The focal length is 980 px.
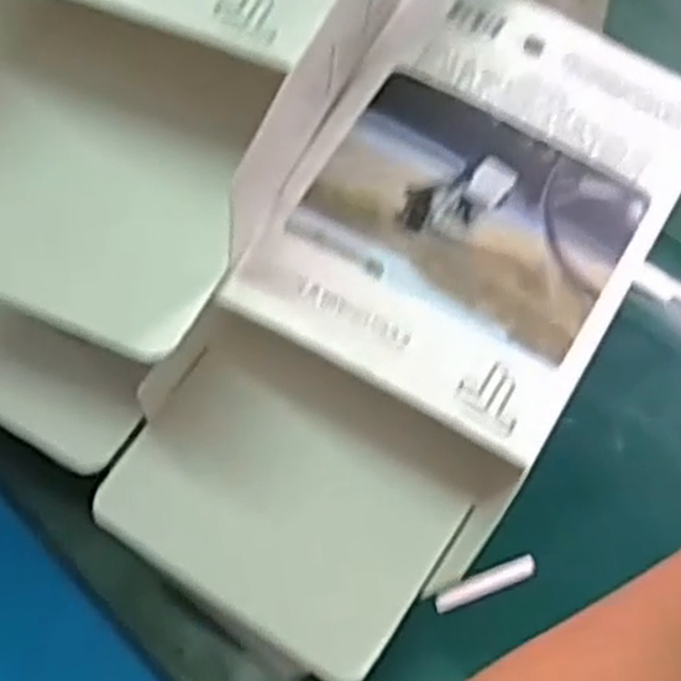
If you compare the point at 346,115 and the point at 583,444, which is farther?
the point at 583,444

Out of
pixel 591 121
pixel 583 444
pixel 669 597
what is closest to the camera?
pixel 669 597

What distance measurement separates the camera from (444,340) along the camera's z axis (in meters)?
0.336

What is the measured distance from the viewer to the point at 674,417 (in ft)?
1.536

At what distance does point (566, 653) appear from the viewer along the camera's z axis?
328 millimetres

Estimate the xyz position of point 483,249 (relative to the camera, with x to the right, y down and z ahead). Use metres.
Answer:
(0.051, -0.033, 0.349)

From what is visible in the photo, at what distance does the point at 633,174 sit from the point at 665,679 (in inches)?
7.11

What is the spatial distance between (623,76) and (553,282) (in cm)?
10.1

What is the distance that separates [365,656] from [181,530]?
8.7 cm

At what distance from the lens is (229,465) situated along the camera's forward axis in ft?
1.298

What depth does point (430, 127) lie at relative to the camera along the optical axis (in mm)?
371

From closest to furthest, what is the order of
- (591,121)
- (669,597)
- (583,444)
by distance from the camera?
(669,597) < (591,121) < (583,444)

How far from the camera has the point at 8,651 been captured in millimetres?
719

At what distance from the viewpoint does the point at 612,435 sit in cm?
46.3

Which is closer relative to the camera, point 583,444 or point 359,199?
point 359,199

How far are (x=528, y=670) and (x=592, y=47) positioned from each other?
9.50 inches

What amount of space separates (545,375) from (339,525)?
10.5 cm

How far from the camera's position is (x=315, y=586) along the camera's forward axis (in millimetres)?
374

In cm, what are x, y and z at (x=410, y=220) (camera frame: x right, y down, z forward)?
(2.6, -4.4, 35.6)

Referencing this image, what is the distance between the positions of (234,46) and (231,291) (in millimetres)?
85

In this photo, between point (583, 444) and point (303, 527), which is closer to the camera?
point (303, 527)

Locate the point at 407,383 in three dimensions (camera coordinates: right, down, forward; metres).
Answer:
(0.023, 0.015, 0.330)

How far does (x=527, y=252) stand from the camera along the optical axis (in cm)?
34.9
